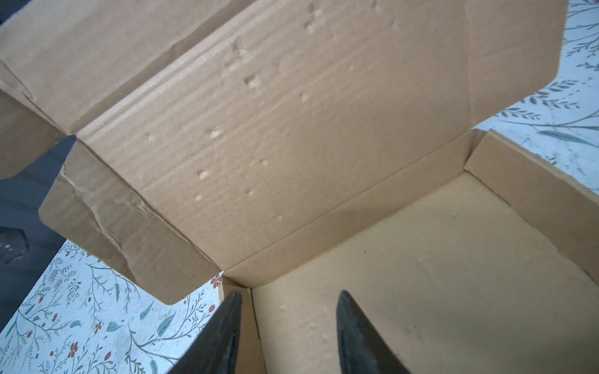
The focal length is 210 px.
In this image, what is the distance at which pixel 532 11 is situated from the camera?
125 mm

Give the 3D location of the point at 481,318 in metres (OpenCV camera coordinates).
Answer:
(0.152, 0.101, 0.165)

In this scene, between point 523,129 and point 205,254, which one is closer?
point 205,254

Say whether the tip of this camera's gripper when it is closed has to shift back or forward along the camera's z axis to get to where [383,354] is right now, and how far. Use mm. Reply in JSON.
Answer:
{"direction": "back", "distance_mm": 33}

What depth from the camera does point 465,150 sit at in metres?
0.199

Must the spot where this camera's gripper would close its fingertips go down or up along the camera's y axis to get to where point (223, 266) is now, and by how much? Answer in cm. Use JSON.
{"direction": "down", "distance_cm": 2.7}

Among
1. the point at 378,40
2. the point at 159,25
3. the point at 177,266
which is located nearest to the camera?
the point at 159,25

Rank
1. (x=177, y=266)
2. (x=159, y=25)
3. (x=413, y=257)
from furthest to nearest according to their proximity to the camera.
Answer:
(x=413, y=257)
(x=177, y=266)
(x=159, y=25)

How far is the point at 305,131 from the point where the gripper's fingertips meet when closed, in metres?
0.094

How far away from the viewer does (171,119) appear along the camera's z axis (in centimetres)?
11.9

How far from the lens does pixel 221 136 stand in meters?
0.129

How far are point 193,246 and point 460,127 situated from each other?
0.244 metres

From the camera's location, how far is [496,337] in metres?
0.157

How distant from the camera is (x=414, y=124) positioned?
16.0 centimetres

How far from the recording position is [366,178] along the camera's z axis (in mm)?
186

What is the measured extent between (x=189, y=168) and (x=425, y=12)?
0.531 ft

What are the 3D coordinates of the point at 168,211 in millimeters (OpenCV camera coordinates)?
(-86, 20, 151)

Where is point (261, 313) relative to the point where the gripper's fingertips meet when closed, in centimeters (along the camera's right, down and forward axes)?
(-2.9, 8.6, 13.7)

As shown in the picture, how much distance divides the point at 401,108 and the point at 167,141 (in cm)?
15.4

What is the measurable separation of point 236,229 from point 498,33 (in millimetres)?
219

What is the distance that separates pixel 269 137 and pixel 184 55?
0.197 ft

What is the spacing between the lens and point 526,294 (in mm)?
162

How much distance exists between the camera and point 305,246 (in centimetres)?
22.4

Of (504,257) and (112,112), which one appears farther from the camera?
(504,257)

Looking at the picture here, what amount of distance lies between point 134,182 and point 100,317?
32.9 centimetres

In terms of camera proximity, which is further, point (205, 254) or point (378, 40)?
point (205, 254)

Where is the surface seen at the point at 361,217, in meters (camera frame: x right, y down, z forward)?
(0.077, 0.035, 0.220)
